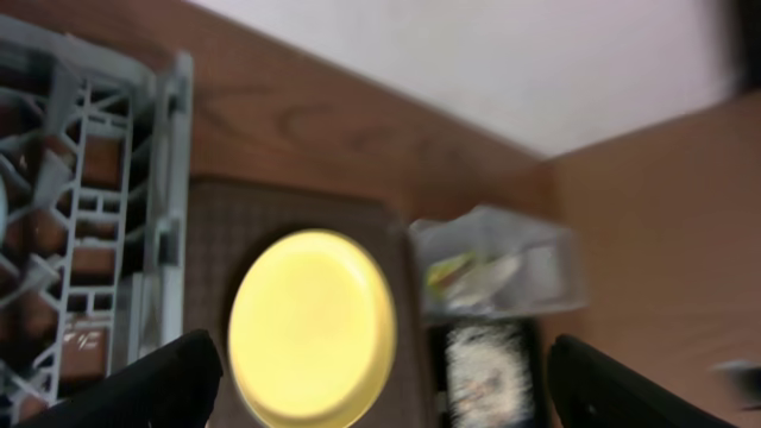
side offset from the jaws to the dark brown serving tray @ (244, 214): left by 13 cm
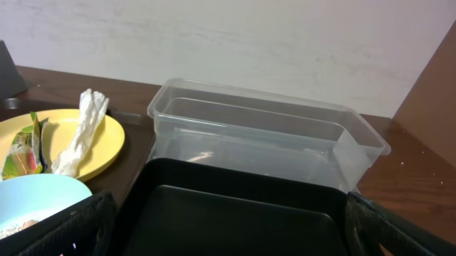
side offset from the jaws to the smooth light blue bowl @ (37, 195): left by 19 cm
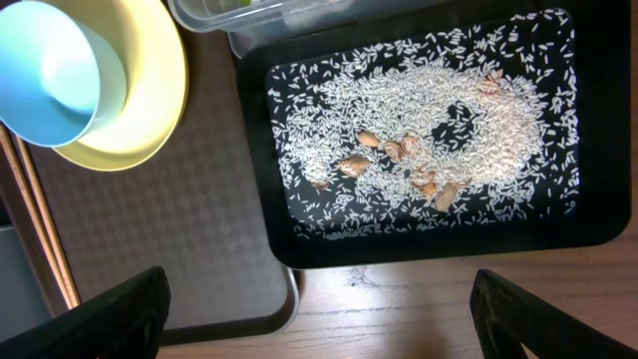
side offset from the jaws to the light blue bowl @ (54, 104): left by 27 cm
